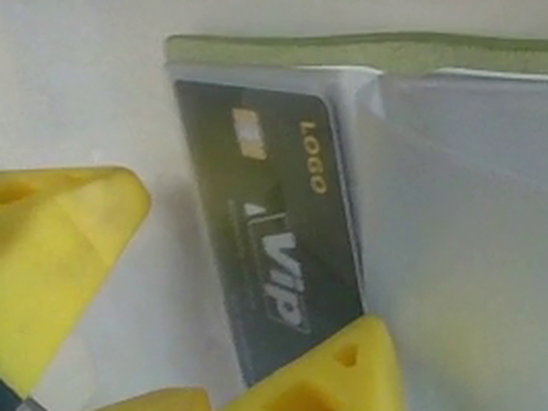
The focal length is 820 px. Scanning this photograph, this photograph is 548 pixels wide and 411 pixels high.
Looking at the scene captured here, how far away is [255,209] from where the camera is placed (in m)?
0.191

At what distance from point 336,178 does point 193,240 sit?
90 millimetres

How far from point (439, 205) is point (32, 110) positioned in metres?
0.208

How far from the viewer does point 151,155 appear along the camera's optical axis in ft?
0.811

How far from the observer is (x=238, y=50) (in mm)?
187

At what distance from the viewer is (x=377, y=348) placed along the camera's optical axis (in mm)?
151

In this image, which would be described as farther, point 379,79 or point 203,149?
point 203,149

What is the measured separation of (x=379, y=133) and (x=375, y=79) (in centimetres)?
1.0

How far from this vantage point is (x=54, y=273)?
0.221 metres

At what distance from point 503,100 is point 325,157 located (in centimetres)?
4.4

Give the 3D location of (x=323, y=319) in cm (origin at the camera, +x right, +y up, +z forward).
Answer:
(1.2, -2.5, 18.6)

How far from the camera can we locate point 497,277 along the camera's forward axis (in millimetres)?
144

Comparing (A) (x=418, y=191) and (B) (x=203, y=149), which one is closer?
(A) (x=418, y=191)

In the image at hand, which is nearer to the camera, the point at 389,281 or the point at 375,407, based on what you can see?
the point at 375,407

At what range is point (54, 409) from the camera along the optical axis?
437mm

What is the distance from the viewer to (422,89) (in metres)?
0.144

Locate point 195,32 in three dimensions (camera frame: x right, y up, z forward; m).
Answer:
(-0.019, 0.043, 0.204)

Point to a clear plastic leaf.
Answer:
[522,302]
